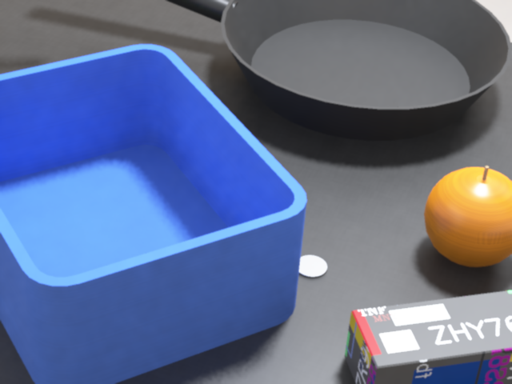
Give an estimate of the distance between the coin at (312, 266) and pixel (208, 316).
Best guess: 11cm.
Compute the depth of the coin at (312, 266) in camera coordinates.
About 74cm.
Checking: how far is pixel (208, 316) from my camera right now?
Roughly 66cm.
Depth of pixel (12, 81) from the viewer?
Roughly 75cm from the viewpoint.
Camera distance of pixel (460, 32)?
About 97cm from the camera.
Pixel (325, 284): less than 120cm from camera? Yes or no?
yes
the depth at pixel (394, 135)?
About 86cm from the camera.
Along the viewing direction, how far away is pixel (153, 83)?
It's about 81cm away.
